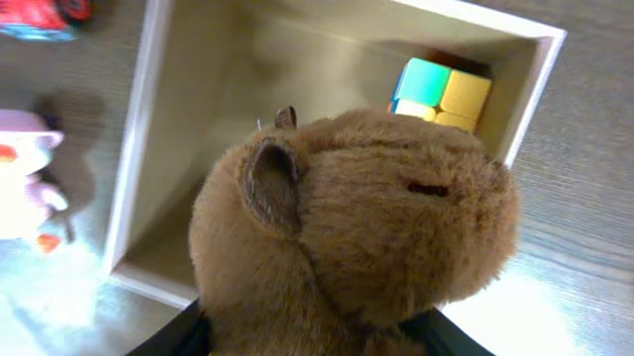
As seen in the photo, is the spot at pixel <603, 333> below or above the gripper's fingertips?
Below

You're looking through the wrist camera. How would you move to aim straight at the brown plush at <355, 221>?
Right: 0.009m and up: 0.035m

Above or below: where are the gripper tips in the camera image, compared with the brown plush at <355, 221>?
Below

